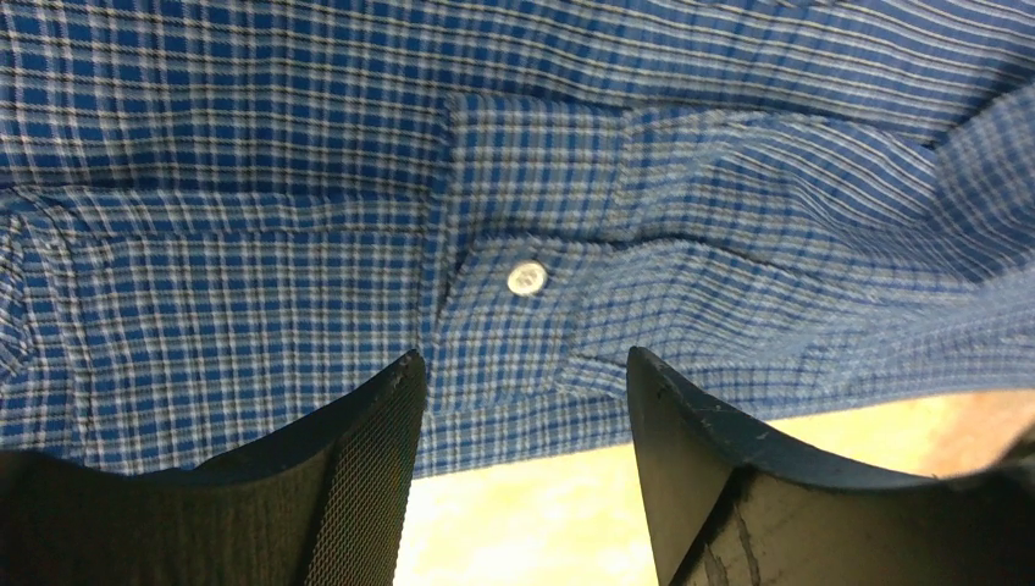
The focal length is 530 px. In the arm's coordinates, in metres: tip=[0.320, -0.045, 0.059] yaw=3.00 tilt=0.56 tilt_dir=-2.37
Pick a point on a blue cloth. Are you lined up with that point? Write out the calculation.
Blue cloth: at (292, 167)
Spot straight below the gripper: (489, 308)
Gap right in the image ≈ -0.053 m
Gap up in the image ≈ 0.052 m
Image right, in the arm's axes = (cos(yaw), sin(yaw)) = (cos(3.00), sin(3.00)) = (-0.990, 0.141)
Image up, in the arm's axes = (-sin(yaw), cos(yaw)) = (-0.141, -0.990)
Move = gap right × image right + gap up × image up = -0.053 × (-0.990, 0.141) + 0.052 × (-0.141, -0.990) = (0.045, -0.059) m
Target = tip + move = (0.320, -0.045) + (0.045, -0.059) = (0.365, -0.104) m
Length of the move = √(0.045² + (-0.059)²) = 0.074 m
Lined up (within 0.02 m)? 0.074 ≥ 0.02, so no
